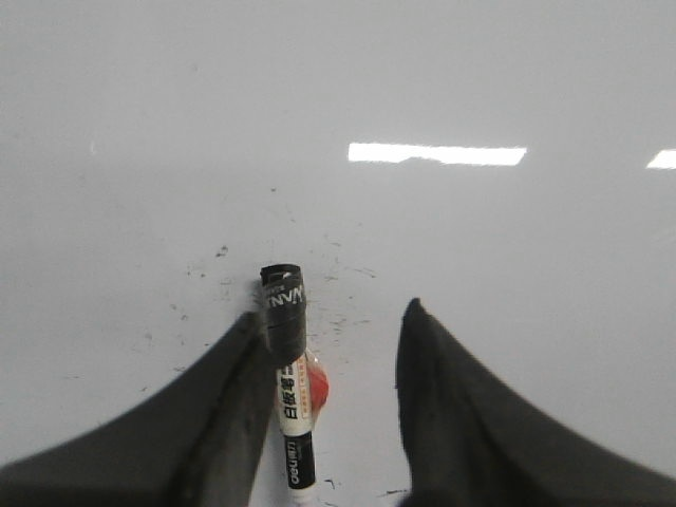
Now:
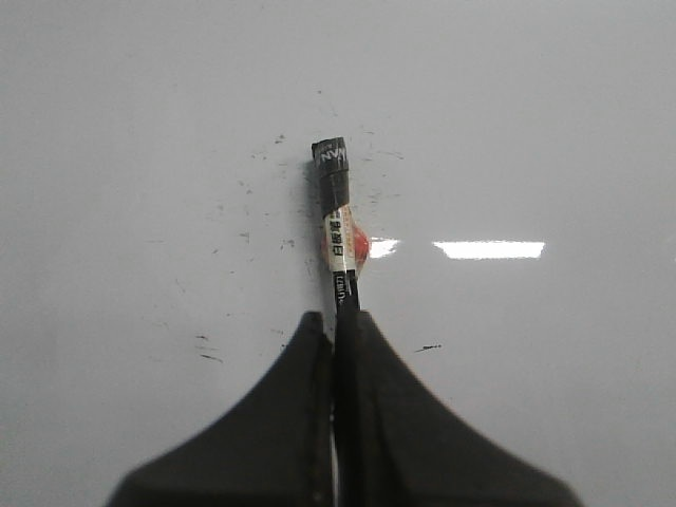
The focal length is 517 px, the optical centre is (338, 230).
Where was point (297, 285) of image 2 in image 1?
hidden
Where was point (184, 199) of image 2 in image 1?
[101, 326]
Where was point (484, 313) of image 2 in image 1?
hidden
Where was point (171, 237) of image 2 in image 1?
[88, 371]
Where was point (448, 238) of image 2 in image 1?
hidden
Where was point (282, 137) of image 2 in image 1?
[225, 249]
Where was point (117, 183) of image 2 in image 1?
[14, 305]
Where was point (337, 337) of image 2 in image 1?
on the gripper
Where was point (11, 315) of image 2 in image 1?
out of view
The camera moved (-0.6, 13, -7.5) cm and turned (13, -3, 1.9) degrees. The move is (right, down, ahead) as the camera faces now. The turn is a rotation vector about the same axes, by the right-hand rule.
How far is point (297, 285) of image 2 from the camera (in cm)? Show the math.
Match in image 1: hidden, so can't triangulate
Depth ≈ 32.0 cm
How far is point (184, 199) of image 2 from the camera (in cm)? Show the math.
Match in image 1: (101, 326)
Lens distortion: small
Corrected for the turn = (101, 326) rotated by (-13, 3, -1.9) degrees = (123, 459)
Shift in y = 459 - 199 = 260 px
Pixels from centre = 459 - 230 = 229 px
Depth = (focal length * move down - pixels from centre * move ahead) / shift = (517 * 13 - 229 * (-7.5)) / 260 = (6721 - (-1717.5)) / 260 = 8438.5 / 260 = 32.5 cm
